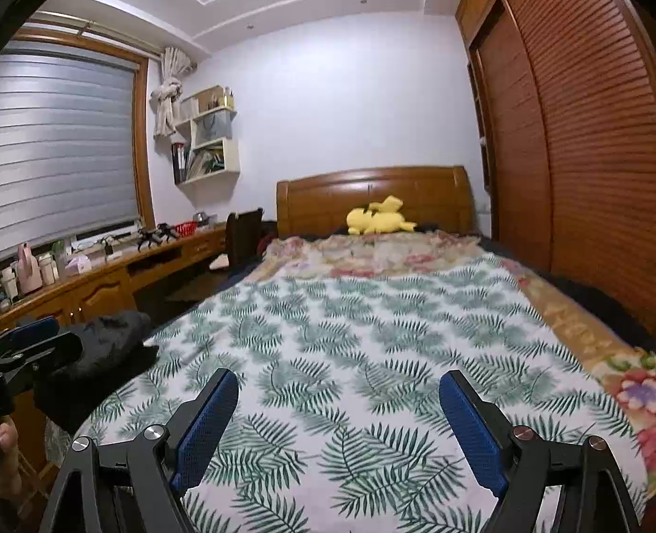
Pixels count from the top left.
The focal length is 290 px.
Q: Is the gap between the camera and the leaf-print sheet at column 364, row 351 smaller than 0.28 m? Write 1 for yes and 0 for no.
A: 0
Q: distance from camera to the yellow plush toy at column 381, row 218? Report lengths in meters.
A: 1.826 m
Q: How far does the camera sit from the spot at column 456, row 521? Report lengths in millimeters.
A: 196 mm
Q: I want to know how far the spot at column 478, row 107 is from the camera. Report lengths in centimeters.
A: 160.7 cm
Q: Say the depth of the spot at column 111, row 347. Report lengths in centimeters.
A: 50.5 cm
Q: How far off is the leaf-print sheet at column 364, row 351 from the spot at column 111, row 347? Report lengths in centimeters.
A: 58.6 cm
